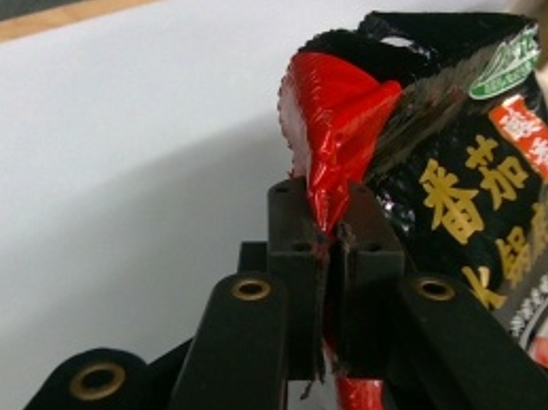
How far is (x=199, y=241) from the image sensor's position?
202 millimetres

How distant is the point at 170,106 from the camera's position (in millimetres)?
235

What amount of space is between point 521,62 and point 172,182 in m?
0.147

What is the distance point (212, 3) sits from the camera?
28.2 centimetres

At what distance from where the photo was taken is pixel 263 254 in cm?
8.8

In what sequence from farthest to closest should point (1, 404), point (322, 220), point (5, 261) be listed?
point (5, 261) → point (1, 404) → point (322, 220)

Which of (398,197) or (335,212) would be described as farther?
(398,197)

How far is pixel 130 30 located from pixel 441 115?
197 mm

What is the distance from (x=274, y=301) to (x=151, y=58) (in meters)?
0.214

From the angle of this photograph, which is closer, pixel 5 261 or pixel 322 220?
pixel 322 220

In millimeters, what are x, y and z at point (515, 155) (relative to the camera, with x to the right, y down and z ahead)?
(74, -15, 141)

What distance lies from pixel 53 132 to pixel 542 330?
0.212 m

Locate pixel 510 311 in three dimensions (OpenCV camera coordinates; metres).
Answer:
(0.064, 0.029, 0.124)

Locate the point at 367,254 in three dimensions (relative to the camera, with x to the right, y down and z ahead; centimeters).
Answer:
(1.5, 0.8, 7.6)

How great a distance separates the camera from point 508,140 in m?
0.143

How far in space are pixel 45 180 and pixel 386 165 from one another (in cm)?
15.5

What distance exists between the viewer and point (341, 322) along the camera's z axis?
81mm

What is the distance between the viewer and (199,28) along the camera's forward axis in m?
0.268

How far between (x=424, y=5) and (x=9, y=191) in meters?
0.293

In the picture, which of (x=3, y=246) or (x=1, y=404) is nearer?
(x=1, y=404)

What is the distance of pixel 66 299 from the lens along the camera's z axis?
0.178 m

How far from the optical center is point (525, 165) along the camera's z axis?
0.142 m

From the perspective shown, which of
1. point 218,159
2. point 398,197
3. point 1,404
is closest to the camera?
point 398,197
